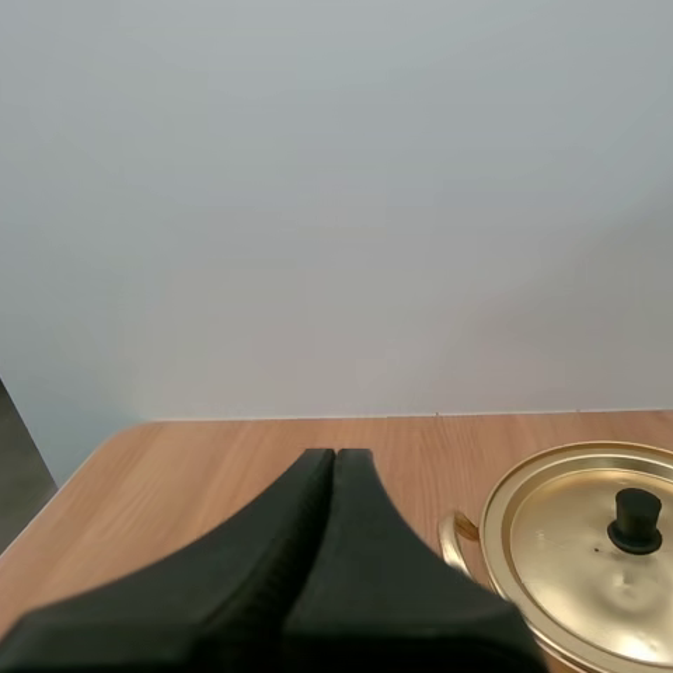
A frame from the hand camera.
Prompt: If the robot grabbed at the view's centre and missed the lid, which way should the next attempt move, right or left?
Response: right

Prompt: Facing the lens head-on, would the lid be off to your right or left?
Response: left

